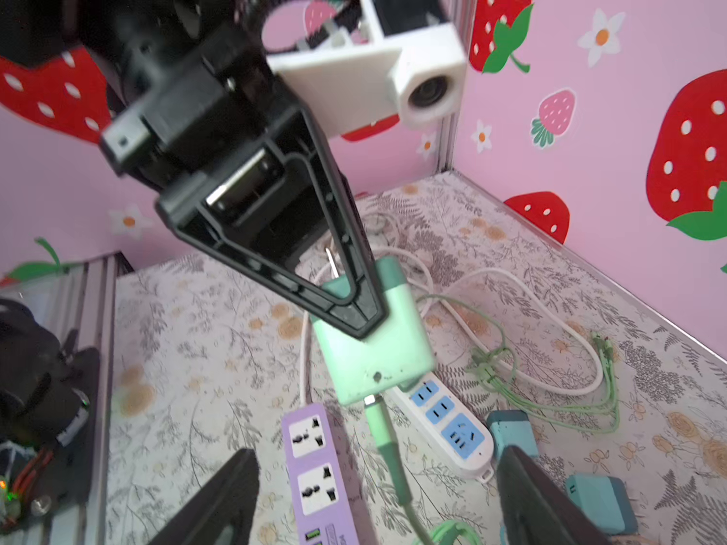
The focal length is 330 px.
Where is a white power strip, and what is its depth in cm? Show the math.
Pixel: (456, 433)
Edge pixels: (429, 443), (467, 407)
Apparent span = √((467 - 429)² + (443 - 407)²) = 52 px
True span ≈ 5.5 cm
Depth = focal length × true span / apparent span = 330 × 5.5 / 52 = 34.9 cm
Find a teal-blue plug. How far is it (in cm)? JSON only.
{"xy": [598, 494], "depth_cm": 30.6}
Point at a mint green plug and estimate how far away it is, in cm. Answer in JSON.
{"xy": [369, 365], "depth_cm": 11.3}
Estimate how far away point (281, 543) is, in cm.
30.9
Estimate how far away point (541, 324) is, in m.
0.47
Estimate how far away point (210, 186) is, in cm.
11.2
